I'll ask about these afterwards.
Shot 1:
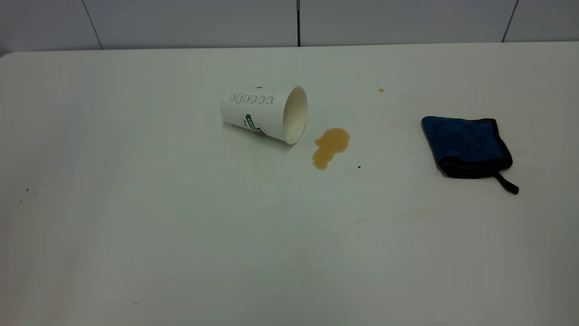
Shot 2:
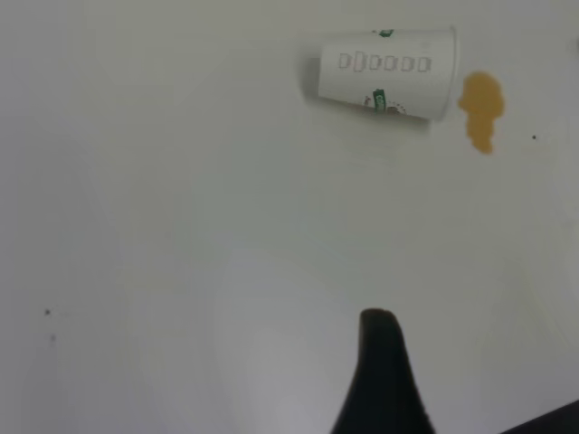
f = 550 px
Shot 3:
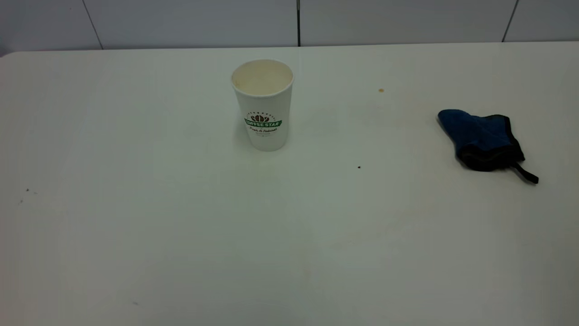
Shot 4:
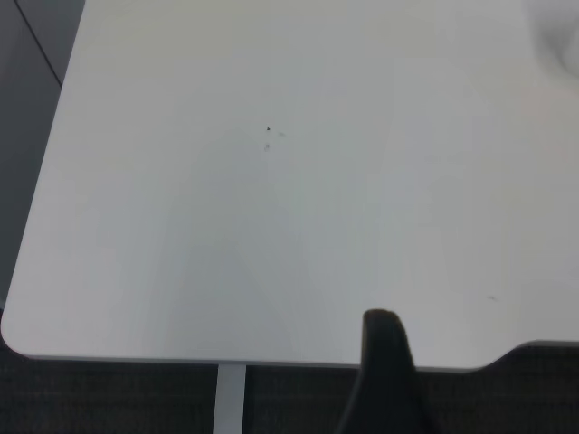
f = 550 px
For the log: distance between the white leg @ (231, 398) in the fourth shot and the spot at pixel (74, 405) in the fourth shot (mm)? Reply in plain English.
Somewhere around 348 mm.
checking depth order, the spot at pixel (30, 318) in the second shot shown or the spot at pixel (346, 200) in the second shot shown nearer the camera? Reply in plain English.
I'd say the spot at pixel (30, 318) in the second shot shown.
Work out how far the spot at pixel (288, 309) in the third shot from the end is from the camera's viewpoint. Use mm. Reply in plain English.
470 mm, roughly.
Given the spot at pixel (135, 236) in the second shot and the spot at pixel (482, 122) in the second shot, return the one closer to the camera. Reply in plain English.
Closer: the spot at pixel (135, 236) in the second shot
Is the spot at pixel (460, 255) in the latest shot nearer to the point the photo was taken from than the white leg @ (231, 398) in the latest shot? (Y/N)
Y
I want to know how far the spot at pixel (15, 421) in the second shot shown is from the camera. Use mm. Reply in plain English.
The camera is 409 mm from the spot at pixel (15, 421) in the second shot shown.
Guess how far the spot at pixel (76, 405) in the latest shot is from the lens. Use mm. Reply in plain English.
1242 mm, roughly.
